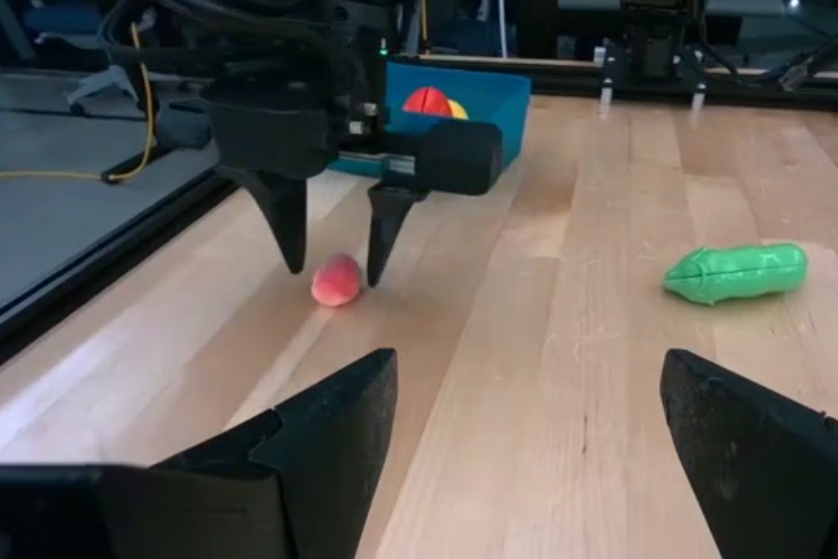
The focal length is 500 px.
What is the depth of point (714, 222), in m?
0.382
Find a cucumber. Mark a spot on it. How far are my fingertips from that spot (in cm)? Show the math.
Where the fingertips would meet: at (533, 372), depth ~ 11.0 cm
Cucumber: at (719, 274), depth ~ 29.3 cm
Forward = object depth - fingertip depth = 29.3 - 11.0 = 18.3 cm
Right of the fingertips ~ 12.5 cm
Down from the fingertips ~ -2.5 cm
Straight-line distance = sqrt(forward**2 + right**2 + down**2) = sqrt(18.3**2 + 12.5**2 + (-2.5)**2) = 22.3 cm
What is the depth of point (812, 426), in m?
0.071
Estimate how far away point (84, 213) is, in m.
1.929
